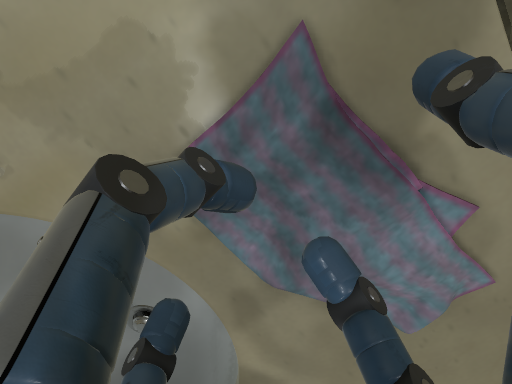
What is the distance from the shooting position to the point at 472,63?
0.108 m

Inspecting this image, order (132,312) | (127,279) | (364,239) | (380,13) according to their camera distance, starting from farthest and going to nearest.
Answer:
(132,312) > (364,239) > (380,13) > (127,279)

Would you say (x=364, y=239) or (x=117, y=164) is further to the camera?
(x=364, y=239)

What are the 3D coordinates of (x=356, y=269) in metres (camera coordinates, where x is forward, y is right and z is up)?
(0.167, 0.047, -0.036)

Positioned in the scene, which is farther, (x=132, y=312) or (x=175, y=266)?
(x=132, y=312)

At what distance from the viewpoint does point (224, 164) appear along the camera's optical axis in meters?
0.144

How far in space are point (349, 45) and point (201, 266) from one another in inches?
7.50

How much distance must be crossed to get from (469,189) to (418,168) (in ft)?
0.133

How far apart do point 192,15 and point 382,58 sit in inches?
4.28

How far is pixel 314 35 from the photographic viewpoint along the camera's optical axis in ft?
0.652

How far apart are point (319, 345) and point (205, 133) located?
0.734 ft

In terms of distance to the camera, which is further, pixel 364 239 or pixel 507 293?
pixel 507 293

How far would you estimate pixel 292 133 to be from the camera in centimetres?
22.4

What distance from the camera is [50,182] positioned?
252 millimetres

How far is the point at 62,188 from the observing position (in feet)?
0.832

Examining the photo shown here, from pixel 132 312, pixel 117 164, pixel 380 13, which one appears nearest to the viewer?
pixel 117 164

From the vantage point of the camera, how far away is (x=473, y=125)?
0.098 m

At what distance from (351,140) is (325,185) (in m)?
0.035

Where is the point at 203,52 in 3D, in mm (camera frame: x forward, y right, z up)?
(205, -30, 79)

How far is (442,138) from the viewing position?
0.742ft

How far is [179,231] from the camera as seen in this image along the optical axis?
0.881 ft

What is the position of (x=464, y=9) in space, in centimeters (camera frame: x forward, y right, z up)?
(19.0, 11.0, 9.6)

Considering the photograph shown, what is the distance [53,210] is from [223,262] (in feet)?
0.431
